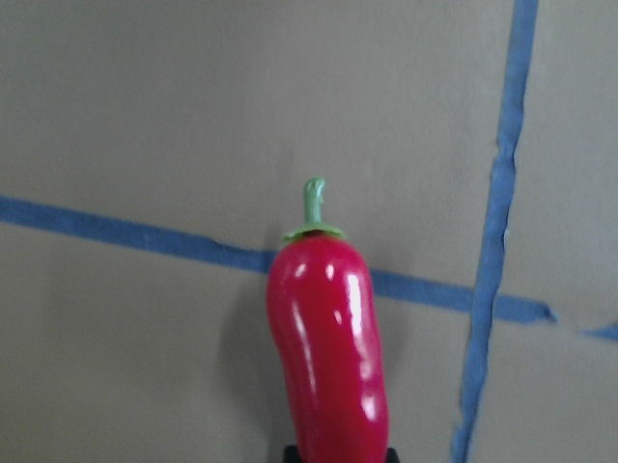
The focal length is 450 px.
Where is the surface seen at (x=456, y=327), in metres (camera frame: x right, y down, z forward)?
(0.058, 0.037, 0.177)

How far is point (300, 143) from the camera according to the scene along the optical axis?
0.181 m

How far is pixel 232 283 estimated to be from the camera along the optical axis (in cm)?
17.7

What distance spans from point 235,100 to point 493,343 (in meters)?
0.141

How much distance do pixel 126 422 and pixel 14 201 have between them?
98 mm

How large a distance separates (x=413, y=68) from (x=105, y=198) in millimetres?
135

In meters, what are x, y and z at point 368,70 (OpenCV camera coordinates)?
(0.024, -0.067, 0.183)

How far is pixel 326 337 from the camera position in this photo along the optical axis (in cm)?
14.7

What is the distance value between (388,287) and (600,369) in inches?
3.54

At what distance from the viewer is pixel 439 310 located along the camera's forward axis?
0.177 meters

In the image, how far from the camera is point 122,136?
0.180 m

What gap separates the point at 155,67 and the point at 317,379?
0.137 meters

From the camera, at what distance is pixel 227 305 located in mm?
176

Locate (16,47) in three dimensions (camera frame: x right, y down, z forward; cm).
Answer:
(-11.9, -7.6, 18.2)

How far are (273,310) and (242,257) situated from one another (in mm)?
31

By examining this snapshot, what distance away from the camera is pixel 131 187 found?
0.178 meters

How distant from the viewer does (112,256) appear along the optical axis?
0.177 meters

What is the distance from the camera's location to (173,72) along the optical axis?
0.596 ft
